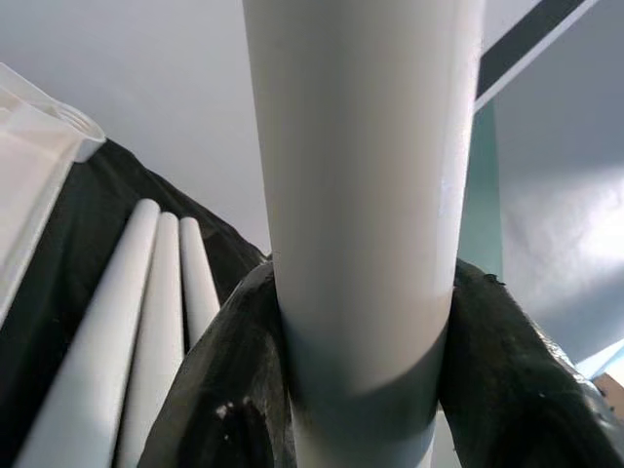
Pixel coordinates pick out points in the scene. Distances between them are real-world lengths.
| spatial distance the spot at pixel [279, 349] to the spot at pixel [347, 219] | 27 mm |
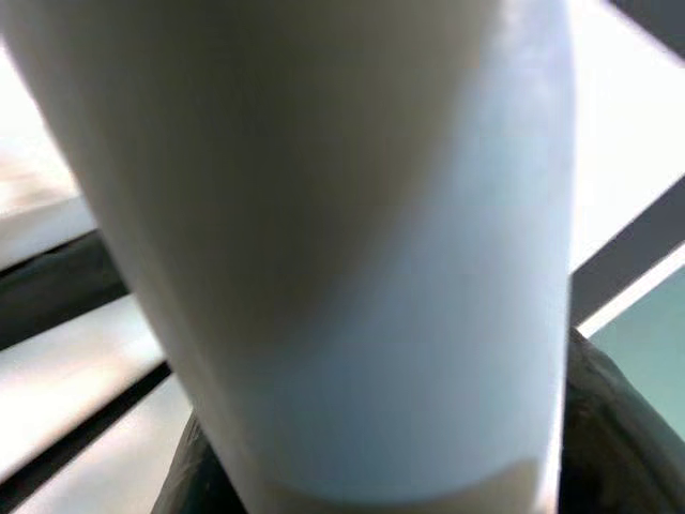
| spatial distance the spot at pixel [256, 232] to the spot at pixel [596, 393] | 54 mm |
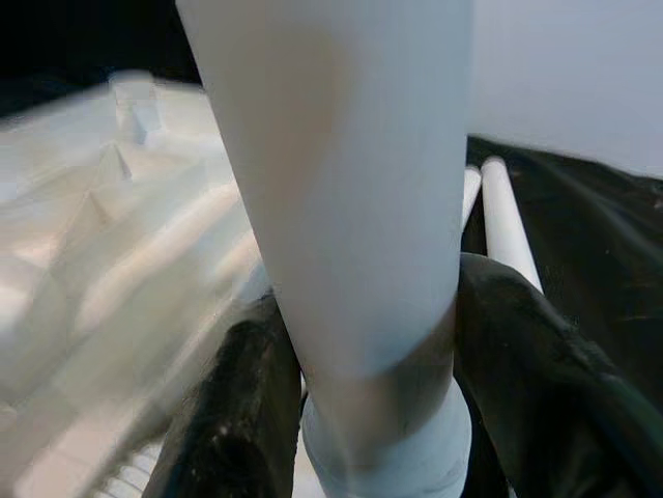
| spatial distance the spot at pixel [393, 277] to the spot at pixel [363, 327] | 10 mm |
